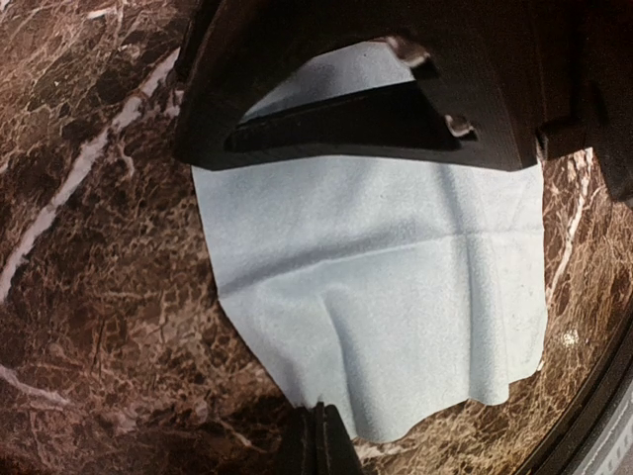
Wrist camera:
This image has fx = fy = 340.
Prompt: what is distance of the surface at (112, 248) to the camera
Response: 3 inches

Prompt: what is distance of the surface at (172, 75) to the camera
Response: 4 inches

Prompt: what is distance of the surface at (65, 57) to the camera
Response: 3 inches

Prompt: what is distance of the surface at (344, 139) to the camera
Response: 3 inches

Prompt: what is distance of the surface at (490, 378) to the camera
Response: 4 inches

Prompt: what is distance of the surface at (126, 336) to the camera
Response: 3 inches

